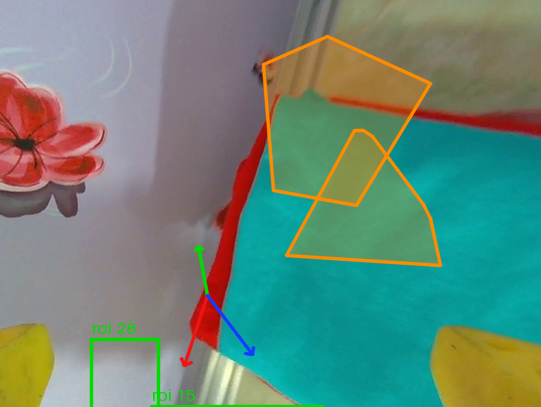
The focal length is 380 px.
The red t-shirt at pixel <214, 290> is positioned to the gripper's left.
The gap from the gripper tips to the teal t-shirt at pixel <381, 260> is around 13.6 cm.
